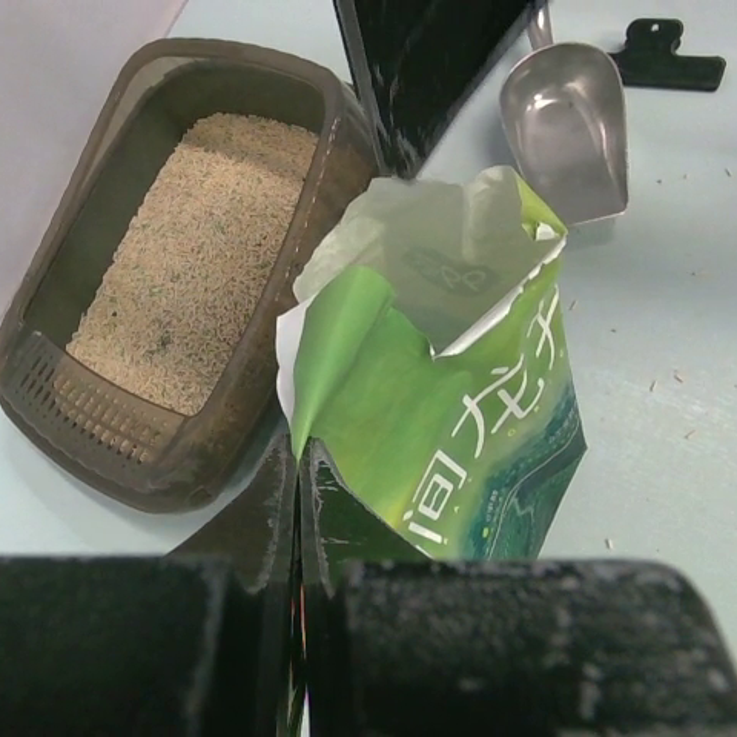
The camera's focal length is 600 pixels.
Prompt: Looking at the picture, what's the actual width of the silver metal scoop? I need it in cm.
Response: 8.4 cm

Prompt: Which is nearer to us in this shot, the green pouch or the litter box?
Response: The green pouch

